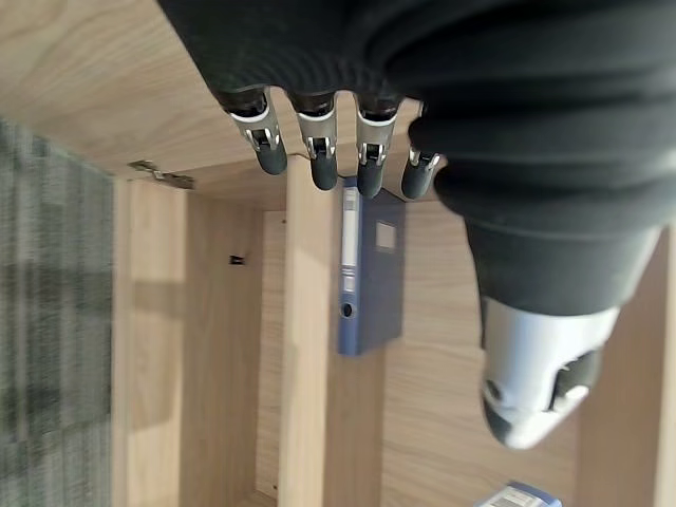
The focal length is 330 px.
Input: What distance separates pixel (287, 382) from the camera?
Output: 44.7 centimeters, roughly.
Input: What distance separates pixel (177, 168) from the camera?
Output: 53.5 centimeters, roughly.
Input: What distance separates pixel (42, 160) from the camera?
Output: 52.5 centimeters, roughly.
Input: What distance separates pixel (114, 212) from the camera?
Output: 61.9 centimeters, roughly.
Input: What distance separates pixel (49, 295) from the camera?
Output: 54.2 centimeters, roughly.
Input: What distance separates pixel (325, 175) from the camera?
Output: 17.4 centimeters, roughly.
